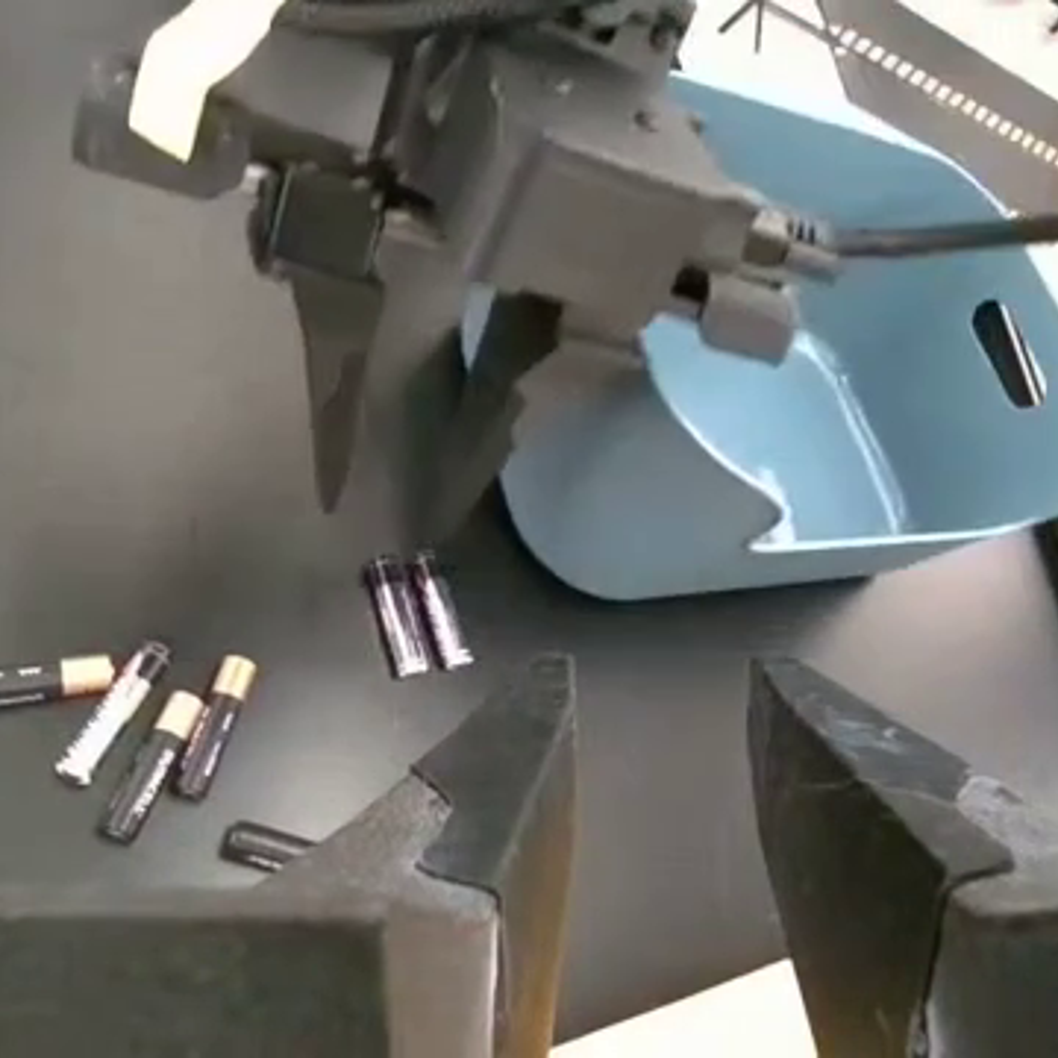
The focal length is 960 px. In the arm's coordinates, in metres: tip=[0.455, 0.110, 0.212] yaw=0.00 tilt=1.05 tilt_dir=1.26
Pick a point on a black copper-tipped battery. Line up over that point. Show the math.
Black copper-tipped battery: pixel (236, 674)
Where the gripper would land: (243, 983)
Offset right in the image ~ -0.021 m
Offset up in the image ~ 0.083 m
Image right, in the arm's axes = (cos(yaw), sin(yaw)) = (cos(0.00), sin(0.00)) = (1.000, 0.000)
Image up, in the arm's axes = (-sin(yaw), cos(yaw)) = (0.000, 1.000)
Move = offset right * image right + offset up * image up = -0.021 * (1.000, 0.000) + 0.083 * (0.000, 1.000) = (-0.021, 0.083) m
New position = tip + move = (0.455, 0.110) + (-0.021, 0.083) = (0.434, 0.193) m
Length of the move = sqrt((-0.021)**2 + 0.083**2) = 0.086 m
Lined up already (within 0.02 m)? 0.086 >= 0.02, so no
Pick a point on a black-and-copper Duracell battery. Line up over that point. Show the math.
Black-and-copper Duracell battery: pixel (27, 686)
Where the gripper would land: (243, 983)
Offset right in the image ~ -0.074 m
Offset up in the image ~ 0.067 m
Image right, in the arm's axes = (cos(yaw), sin(yaw)) = (cos(0.00), sin(0.00)) = (1.000, 0.000)
Image up, in the arm's axes = (-sin(yaw), cos(yaw)) = (0.000, 1.000)
Move = offset right * image right + offset up * image up = -0.074 * (1.000, 0.000) + 0.067 * (0.000, 1.000) = (-0.074, 0.067) m
New position = tip + move = (0.455, 0.110) + (-0.074, 0.067) = (0.381, 0.177) m
Length of the move = sqrt((-0.074)**2 + 0.067**2) = 0.100 m
Lined up already (within 0.02 m)? 0.100 >= 0.02, so no
